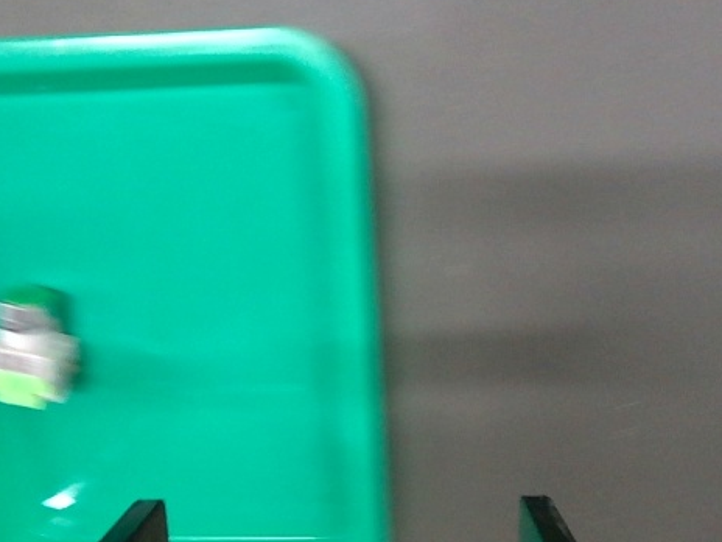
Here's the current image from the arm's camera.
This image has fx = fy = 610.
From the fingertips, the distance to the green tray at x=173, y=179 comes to 22.1 cm.
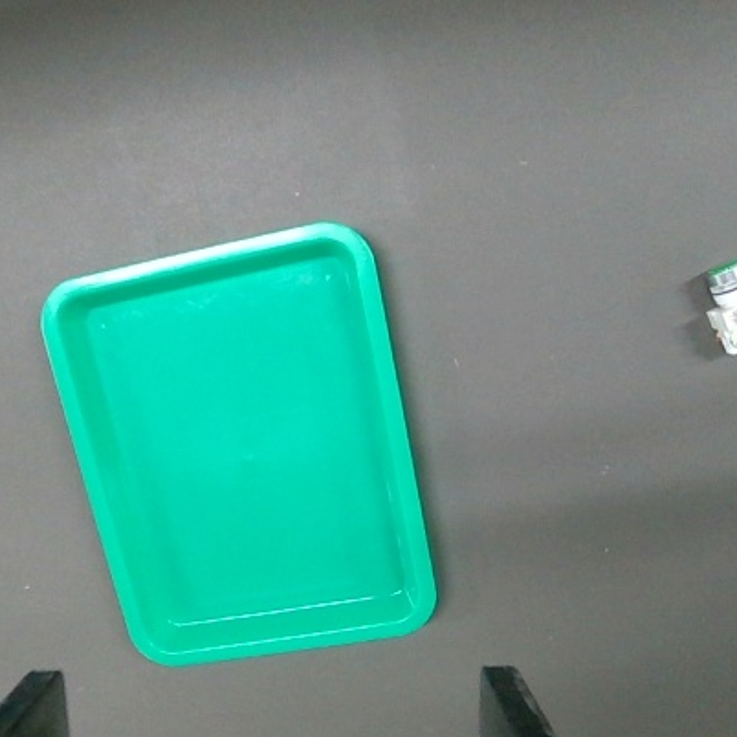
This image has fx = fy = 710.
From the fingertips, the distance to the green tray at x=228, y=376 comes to 43.2 cm.
